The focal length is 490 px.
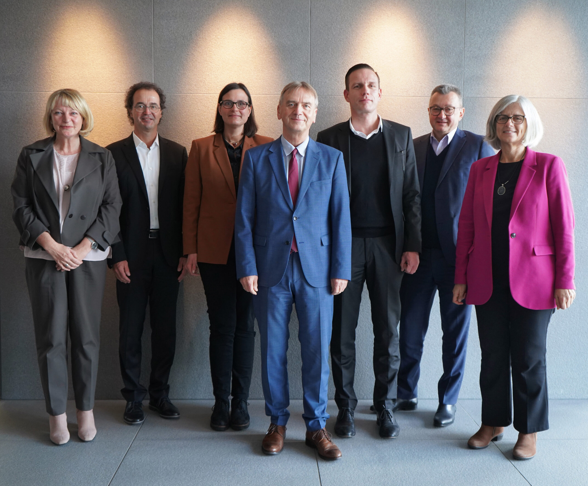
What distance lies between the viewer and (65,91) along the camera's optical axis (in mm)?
2779

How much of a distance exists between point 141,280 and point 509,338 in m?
2.19

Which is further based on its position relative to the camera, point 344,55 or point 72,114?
point 344,55

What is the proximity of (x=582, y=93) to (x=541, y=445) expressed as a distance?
2.41 meters

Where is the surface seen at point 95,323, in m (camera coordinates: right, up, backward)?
(-1.16, -0.47, -2.85)

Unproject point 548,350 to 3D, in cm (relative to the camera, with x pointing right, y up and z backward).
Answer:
(187, -79, -357)

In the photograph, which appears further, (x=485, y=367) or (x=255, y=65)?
(x=255, y=65)

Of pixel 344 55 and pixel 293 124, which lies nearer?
pixel 293 124

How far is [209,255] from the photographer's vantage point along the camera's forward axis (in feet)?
9.48

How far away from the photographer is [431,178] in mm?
3061

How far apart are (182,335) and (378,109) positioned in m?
2.14

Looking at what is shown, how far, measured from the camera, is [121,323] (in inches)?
121

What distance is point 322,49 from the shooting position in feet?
11.1

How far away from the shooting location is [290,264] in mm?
2566

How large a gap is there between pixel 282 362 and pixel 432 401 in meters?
1.41

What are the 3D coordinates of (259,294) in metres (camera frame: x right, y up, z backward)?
(-0.19, -0.28, -2.64)

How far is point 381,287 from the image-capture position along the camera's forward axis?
2857mm

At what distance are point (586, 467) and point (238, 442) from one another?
187 centimetres

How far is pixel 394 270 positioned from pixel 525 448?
3.84 feet

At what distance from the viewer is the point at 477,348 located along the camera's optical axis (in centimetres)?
355

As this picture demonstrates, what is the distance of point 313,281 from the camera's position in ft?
8.39
